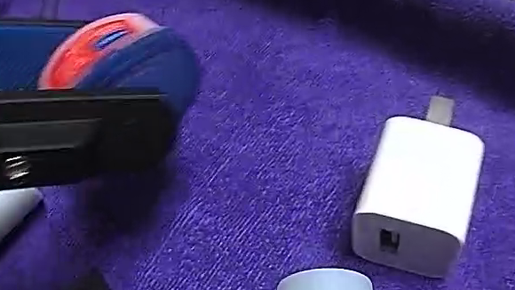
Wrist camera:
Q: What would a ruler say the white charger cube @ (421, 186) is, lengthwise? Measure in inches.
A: approx. 1.5 inches
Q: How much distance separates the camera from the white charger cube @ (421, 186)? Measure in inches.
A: approx. 4.8 inches
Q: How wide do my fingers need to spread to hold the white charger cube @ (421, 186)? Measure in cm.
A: approx. 2.5 centimeters
